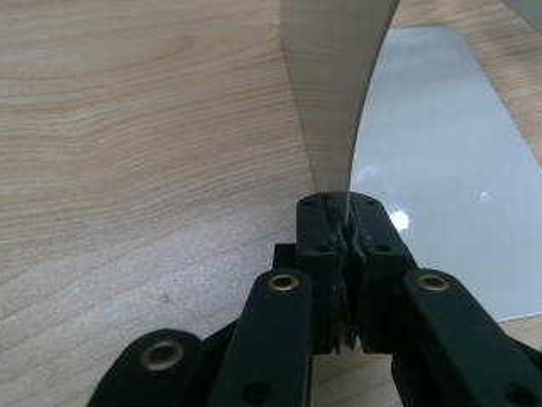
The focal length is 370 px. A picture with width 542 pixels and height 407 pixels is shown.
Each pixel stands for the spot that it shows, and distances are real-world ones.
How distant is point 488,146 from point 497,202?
1.00 inches

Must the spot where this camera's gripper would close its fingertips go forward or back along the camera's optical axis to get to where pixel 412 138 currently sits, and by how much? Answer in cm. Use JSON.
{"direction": "forward", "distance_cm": 2.4}

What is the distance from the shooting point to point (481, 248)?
111 millimetres

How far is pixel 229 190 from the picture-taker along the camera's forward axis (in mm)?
123

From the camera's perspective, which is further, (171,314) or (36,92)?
(36,92)

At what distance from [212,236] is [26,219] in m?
0.057

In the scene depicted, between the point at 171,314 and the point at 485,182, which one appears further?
the point at 485,182

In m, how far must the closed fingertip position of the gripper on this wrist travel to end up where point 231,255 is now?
0.032

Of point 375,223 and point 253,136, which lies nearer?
point 375,223

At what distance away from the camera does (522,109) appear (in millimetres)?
144

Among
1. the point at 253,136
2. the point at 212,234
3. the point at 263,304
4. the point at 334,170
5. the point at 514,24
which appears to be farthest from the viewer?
the point at 514,24

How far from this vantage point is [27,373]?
95 millimetres

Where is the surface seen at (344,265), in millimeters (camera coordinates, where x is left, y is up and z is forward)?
(-17, -14, 82)

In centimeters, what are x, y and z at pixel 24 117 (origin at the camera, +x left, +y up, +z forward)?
(8.9, 3.1, 13.9)

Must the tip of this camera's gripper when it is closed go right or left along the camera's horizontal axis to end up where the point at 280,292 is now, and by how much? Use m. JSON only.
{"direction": "left", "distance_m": 0.017}

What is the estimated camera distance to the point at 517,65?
16.0 centimetres

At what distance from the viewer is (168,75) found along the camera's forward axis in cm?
15.2

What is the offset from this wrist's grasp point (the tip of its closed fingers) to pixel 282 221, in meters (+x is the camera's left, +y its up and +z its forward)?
(0.015, 0.001, 0.006)

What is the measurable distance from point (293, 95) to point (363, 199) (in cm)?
6.9

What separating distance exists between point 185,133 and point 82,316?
0.225 ft

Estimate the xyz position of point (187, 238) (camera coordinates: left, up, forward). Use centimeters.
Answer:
(2.5, -1.1, 11.4)

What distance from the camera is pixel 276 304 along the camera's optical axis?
0.210 feet

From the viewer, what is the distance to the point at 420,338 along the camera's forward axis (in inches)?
2.30

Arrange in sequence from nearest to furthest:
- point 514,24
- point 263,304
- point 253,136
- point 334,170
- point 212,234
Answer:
point 263,304 → point 334,170 → point 212,234 → point 253,136 → point 514,24

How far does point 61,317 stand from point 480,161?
0.143m

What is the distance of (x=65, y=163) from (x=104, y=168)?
13 mm

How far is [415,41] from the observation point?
16.7 centimetres
